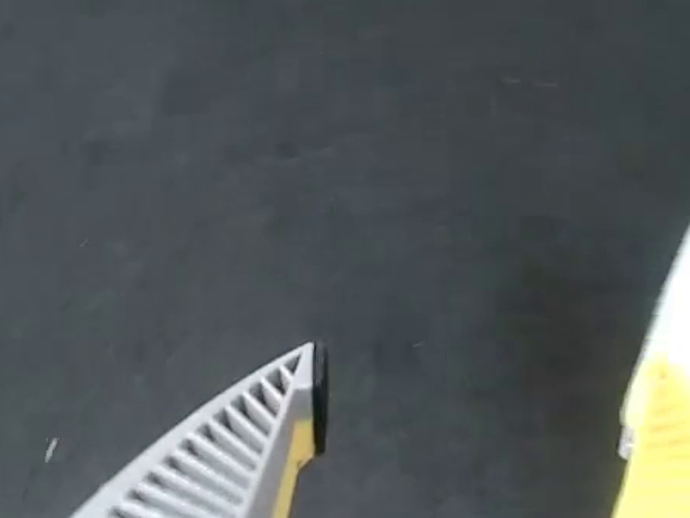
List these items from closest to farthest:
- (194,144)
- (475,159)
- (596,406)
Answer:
(596,406), (475,159), (194,144)

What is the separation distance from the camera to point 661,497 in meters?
0.091

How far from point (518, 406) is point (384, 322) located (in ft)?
0.132

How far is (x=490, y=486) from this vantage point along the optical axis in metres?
0.171

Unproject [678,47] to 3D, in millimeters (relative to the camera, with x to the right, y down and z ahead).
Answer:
(86, -55, 180)

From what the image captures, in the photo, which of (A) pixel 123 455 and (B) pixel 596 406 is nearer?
(B) pixel 596 406

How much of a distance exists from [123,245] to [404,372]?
95 mm

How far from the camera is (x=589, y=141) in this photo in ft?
0.598

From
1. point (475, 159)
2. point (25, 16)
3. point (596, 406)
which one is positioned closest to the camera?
point (596, 406)

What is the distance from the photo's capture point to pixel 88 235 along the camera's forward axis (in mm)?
220

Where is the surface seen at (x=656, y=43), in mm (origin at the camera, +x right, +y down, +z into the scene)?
(81, -56, 182)

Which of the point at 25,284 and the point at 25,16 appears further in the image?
the point at 25,16

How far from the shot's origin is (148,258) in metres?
0.213

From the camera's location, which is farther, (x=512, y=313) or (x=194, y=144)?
(x=194, y=144)

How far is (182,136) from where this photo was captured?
218 millimetres

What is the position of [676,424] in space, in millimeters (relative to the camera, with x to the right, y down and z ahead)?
(49, 25, 104)

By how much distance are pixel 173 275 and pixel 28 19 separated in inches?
4.45

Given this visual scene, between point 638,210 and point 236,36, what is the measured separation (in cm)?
13.1

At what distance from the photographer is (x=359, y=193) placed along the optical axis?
198mm

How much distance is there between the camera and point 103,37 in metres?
0.236

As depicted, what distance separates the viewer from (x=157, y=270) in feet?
0.692

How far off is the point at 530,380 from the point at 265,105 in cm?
11.1

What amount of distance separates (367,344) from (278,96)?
0.264ft
